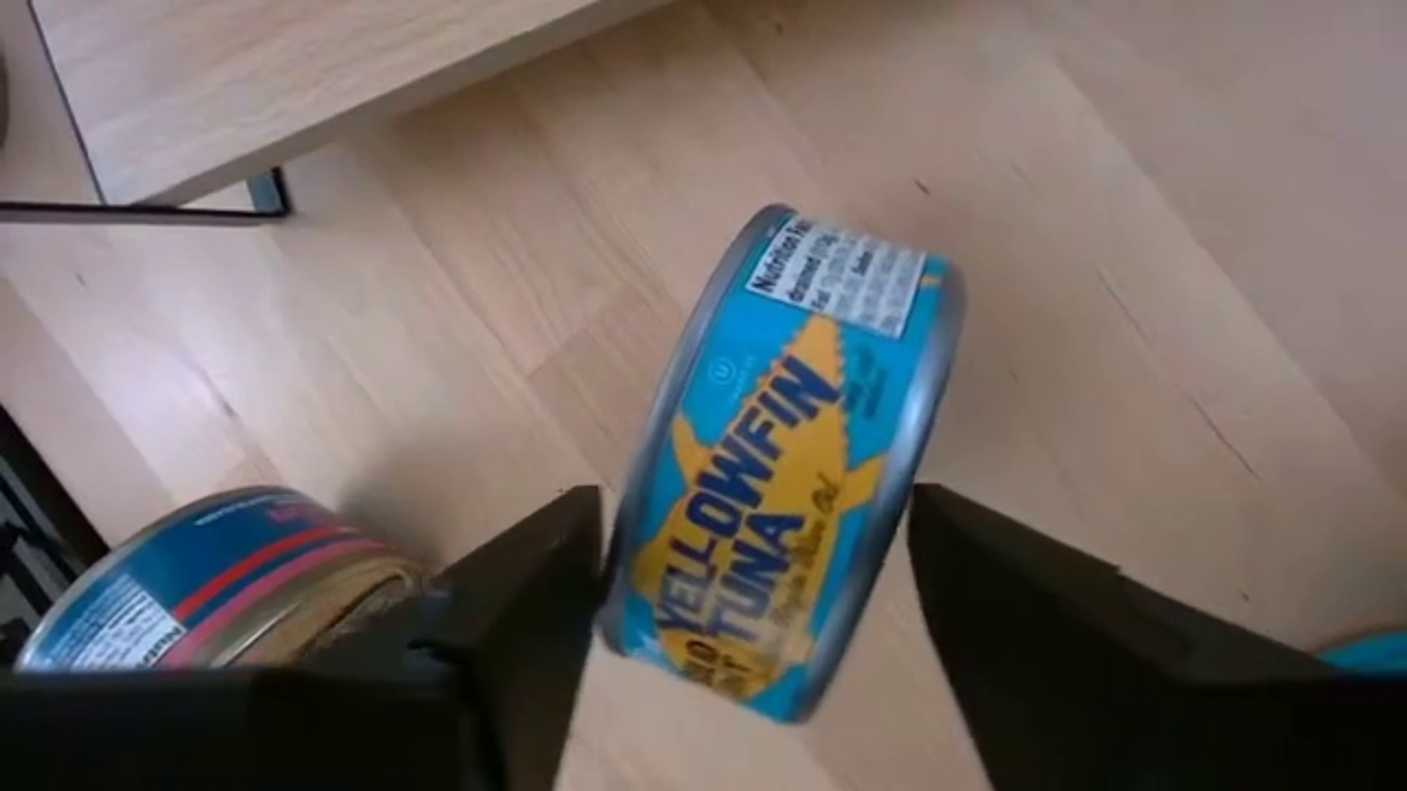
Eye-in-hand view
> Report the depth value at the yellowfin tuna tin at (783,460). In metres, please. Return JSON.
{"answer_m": 0.089}
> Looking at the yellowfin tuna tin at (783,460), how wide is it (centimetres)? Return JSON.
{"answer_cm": 3.4}
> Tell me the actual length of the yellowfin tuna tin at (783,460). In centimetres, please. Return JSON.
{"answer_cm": 6.7}
